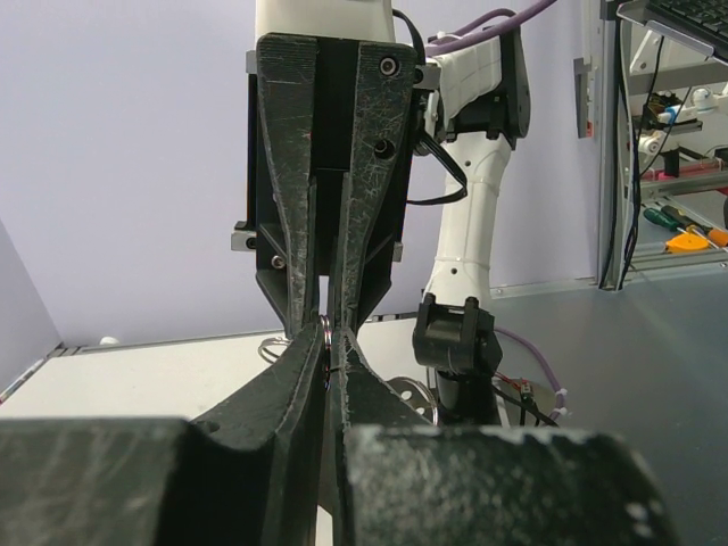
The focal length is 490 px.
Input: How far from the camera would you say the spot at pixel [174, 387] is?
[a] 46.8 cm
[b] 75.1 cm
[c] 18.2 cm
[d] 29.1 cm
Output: b
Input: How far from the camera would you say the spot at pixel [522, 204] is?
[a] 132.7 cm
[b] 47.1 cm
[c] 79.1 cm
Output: c
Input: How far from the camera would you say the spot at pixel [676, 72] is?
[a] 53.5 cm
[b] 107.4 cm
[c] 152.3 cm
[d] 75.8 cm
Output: d
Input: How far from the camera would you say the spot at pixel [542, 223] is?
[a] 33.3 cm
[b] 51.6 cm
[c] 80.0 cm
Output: c
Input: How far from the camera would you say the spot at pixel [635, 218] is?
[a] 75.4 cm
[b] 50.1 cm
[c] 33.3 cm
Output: a
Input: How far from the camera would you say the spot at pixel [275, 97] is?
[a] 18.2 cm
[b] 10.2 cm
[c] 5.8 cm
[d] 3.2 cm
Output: a
